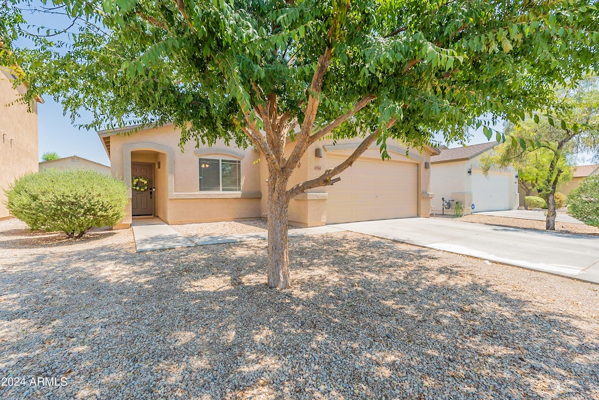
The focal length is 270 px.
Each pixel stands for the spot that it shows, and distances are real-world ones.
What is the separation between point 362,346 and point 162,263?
4.18m

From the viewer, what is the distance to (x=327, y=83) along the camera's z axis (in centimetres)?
372

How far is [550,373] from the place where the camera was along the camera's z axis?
2.25 meters

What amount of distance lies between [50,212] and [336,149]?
850 cm

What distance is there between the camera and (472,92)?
3.17 metres

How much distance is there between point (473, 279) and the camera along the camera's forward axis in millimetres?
4430

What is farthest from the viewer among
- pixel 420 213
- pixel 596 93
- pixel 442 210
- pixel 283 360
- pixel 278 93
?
pixel 442 210

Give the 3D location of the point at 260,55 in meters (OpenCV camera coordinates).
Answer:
(-0.36, -1.34, 2.55)

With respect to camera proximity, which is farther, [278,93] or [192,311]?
[278,93]

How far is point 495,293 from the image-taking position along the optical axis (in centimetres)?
388

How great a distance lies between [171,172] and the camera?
1007cm

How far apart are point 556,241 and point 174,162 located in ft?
40.0

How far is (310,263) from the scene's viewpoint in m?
5.28

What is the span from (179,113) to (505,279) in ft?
18.7

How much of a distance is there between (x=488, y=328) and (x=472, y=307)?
0.54 m

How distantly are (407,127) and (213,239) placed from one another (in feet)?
18.4

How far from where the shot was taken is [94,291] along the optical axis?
3867 millimetres

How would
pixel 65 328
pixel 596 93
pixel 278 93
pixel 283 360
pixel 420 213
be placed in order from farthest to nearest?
pixel 420 213 → pixel 596 93 → pixel 278 93 → pixel 65 328 → pixel 283 360

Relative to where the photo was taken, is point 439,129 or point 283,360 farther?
point 439,129

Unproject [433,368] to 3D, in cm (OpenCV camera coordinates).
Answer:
(113, 141, 231)

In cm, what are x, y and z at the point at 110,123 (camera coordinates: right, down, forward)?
(-327, -132, 473)

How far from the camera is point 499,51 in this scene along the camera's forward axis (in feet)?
10.0

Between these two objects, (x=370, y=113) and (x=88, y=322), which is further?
(x=370, y=113)
